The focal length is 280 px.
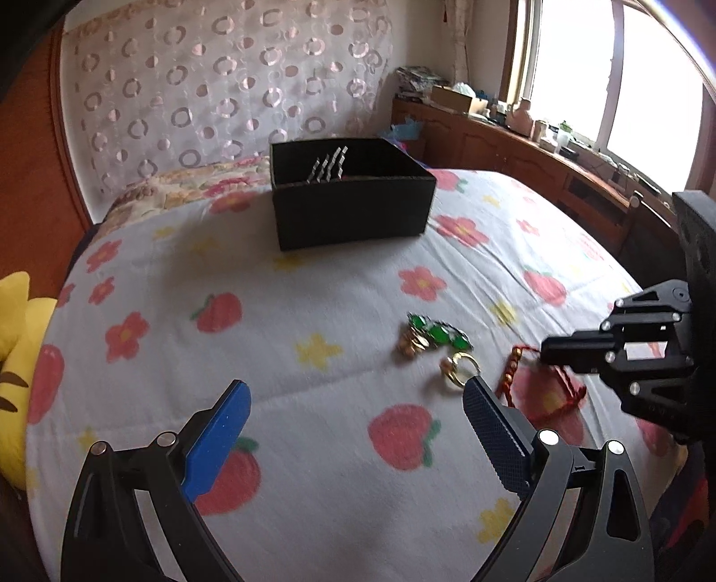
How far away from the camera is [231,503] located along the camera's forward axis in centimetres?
9.0

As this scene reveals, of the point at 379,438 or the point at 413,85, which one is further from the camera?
the point at 413,85

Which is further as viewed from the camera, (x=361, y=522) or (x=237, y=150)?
(x=237, y=150)

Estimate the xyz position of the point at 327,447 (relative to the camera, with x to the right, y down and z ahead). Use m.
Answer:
(-0.014, 0.066, 0.115)

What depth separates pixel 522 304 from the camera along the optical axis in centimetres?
18.6

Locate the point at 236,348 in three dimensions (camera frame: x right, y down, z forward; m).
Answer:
(-0.070, 0.026, 0.147)

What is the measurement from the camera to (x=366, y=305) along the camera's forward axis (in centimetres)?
17.6

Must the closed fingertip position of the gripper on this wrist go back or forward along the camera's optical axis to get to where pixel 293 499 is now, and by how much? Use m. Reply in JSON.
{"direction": "back", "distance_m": 0.034}

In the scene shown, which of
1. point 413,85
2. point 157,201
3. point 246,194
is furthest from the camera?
point 413,85

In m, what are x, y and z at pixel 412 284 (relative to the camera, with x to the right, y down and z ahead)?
(0.039, -0.015, 0.192)

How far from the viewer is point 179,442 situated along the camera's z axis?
62 mm

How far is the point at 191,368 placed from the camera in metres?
0.14

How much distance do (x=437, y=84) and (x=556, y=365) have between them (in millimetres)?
2242

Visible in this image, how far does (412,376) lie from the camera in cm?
14.3

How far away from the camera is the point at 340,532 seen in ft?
0.29

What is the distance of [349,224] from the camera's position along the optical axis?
0.676 feet

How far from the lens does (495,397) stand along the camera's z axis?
8.7 cm

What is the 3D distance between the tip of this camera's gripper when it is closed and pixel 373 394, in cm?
1.5

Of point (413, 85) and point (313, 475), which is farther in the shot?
point (413, 85)

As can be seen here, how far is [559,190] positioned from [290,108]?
1738 mm

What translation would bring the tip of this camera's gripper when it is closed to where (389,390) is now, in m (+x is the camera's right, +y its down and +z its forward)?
(0.017, 0.010, 0.006)

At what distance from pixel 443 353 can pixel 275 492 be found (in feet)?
0.38

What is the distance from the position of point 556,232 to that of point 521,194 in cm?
10.2

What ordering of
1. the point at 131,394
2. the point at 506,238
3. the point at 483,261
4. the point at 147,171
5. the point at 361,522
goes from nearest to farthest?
the point at 361,522 < the point at 131,394 < the point at 483,261 < the point at 506,238 < the point at 147,171

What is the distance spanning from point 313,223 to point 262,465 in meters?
0.16

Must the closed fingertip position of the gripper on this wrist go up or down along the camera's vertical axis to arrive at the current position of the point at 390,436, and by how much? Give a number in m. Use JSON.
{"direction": "down", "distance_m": 0.028}

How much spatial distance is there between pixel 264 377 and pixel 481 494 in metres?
0.13
